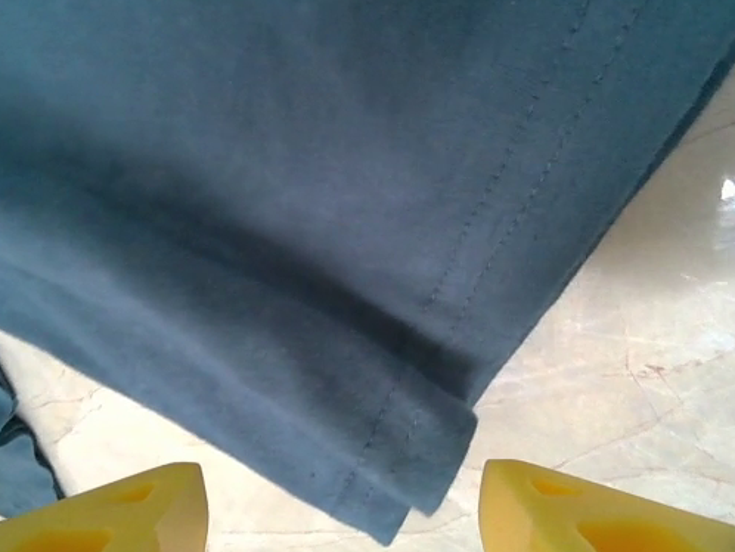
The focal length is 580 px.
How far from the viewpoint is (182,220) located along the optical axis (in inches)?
5.07

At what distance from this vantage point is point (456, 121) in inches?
3.86

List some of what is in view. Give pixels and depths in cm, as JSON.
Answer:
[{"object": "shirt", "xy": [310, 182], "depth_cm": 11.6}]

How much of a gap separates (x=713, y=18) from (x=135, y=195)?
4.40 inches

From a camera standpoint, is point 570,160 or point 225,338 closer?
point 570,160

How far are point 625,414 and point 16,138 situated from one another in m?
0.15

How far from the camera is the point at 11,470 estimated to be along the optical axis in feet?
0.88

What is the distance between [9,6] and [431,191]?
9.4 cm

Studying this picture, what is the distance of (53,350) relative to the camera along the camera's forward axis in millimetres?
168

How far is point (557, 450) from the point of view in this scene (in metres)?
0.14

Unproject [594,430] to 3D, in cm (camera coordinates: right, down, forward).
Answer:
(5.0, 3.4, 13.1)

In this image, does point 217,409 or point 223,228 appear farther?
point 217,409

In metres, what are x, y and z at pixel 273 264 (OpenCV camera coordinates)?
(-0.021, -0.002, 0.128)

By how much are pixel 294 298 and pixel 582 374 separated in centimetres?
6.2

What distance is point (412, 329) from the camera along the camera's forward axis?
0.12 metres

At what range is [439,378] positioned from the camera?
126mm

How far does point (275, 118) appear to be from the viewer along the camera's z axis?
111mm
